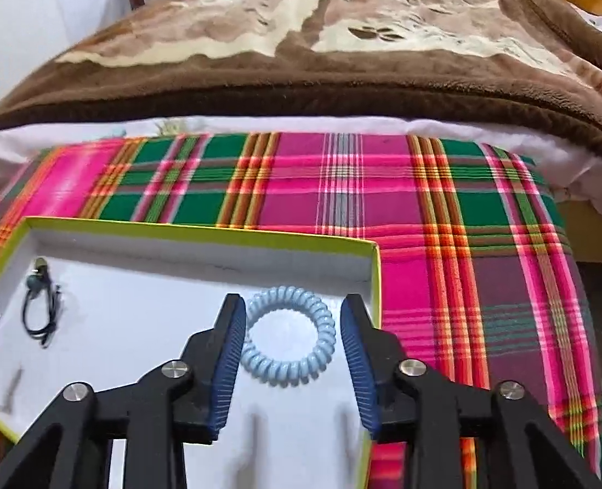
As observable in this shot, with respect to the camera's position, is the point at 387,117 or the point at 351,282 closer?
the point at 351,282

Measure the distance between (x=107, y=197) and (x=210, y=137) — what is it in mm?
111

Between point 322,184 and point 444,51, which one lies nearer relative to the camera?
point 322,184

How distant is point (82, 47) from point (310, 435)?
1009 mm

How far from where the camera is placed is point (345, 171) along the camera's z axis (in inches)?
9.88

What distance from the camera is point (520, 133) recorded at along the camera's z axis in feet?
1.11

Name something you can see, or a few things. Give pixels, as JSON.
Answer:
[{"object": "bed", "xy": [237, 125]}]

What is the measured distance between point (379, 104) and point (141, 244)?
0.30 meters

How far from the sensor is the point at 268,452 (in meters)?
0.14

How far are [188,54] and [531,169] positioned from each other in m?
0.66

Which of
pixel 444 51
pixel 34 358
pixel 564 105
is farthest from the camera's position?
pixel 444 51

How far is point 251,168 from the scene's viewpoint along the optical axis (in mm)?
264

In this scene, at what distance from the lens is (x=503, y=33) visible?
0.68 meters

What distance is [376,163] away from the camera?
0.25 meters

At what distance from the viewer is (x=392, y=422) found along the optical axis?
0.07m

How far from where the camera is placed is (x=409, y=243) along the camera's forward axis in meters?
0.20

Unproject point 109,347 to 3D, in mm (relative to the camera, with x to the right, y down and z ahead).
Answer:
(-115, 64, 175)

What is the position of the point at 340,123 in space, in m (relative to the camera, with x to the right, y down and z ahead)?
(0.046, -0.140, 0.375)
